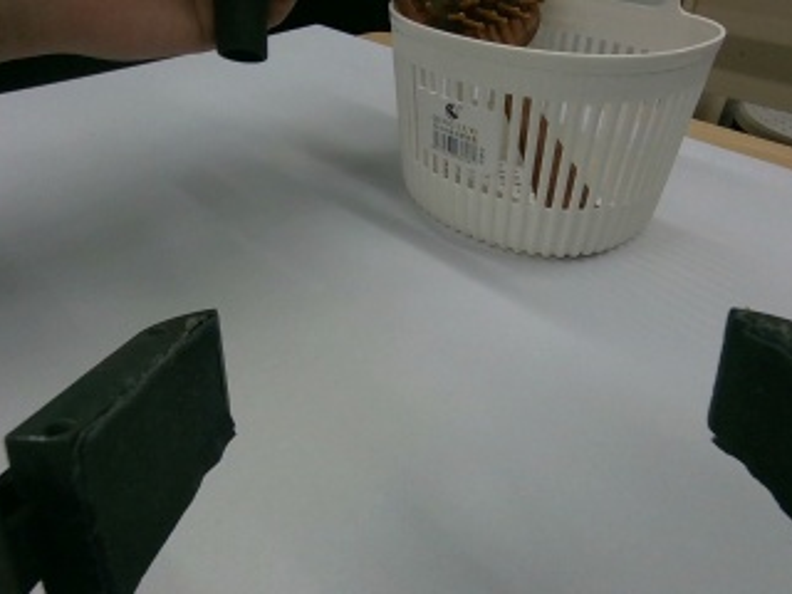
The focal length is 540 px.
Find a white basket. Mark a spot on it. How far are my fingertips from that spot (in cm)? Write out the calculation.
Where the fingertips would meet: at (464, 328), depth ≈ 11.2 cm
White basket: at (540, 124), depth ≈ 22.9 cm
Ahead = object depth - fingertip depth = 22.9 - 11.2 = 11.7 cm
Right of the fingertips ≈ 4.2 cm
Down from the fingertips ≈ -8.0 cm
Straight-line distance = sqrt(ahead^2 + right^2 + down^2) = sqrt(11.7^2 + 4.2^2 + (-8.0)^2) = 14.8 cm
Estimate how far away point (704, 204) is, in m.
0.324
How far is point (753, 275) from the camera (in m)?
0.268
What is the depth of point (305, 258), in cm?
27.6
